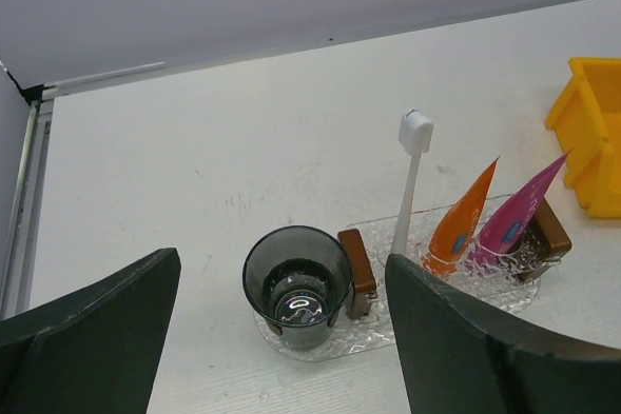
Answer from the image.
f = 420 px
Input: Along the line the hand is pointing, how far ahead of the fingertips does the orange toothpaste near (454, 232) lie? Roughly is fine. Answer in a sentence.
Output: Moving straight along its axis, the tool tip reaches the level of the orange toothpaste near (454, 232) after 0.12 meters.
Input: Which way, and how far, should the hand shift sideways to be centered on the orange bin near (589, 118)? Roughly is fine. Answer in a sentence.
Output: The left/right gap between the gripper fingers and the orange bin near (589, 118) measures 0.31 meters right.
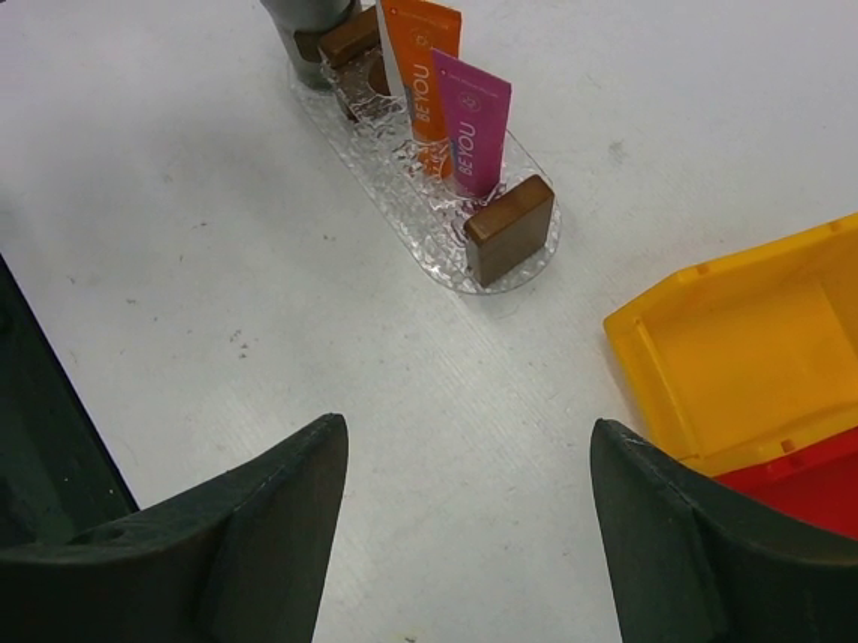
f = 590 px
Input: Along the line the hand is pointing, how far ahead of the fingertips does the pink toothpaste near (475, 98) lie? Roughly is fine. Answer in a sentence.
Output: Moving straight along its axis, the tool tip reaches the level of the pink toothpaste near (475, 98) after 0.22 meters.
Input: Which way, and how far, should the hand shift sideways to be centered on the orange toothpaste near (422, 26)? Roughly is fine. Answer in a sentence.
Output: The left/right gap between the gripper fingers and the orange toothpaste near (422, 26) measures 0.03 meters left.
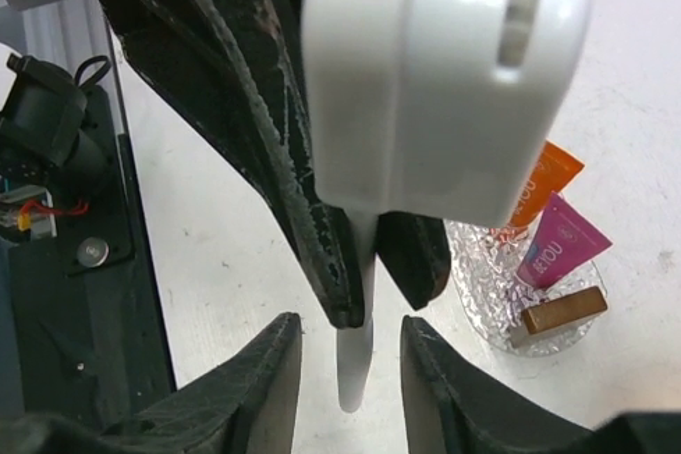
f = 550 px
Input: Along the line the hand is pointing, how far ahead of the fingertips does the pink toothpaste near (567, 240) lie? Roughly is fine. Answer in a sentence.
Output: Moving straight along its axis, the tool tip reaches the level of the pink toothpaste near (567, 240) after 0.15 meters.
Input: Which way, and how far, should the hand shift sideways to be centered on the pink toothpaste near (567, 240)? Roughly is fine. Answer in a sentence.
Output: The left/right gap between the gripper fingers and the pink toothpaste near (567, 240) measures 0.13 meters right.
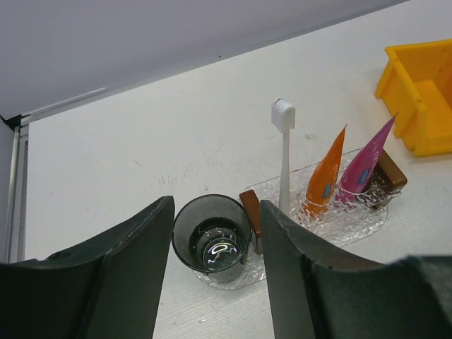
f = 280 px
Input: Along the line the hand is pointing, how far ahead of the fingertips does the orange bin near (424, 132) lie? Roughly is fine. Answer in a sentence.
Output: Moving straight along its axis, the tool tip reaches the level of the orange bin near (424, 132) after 0.21 meters.
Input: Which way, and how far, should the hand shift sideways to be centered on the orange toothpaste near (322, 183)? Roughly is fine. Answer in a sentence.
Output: The left/right gap between the gripper fingers and the orange toothpaste near (322, 183) measures 0.11 meters right.
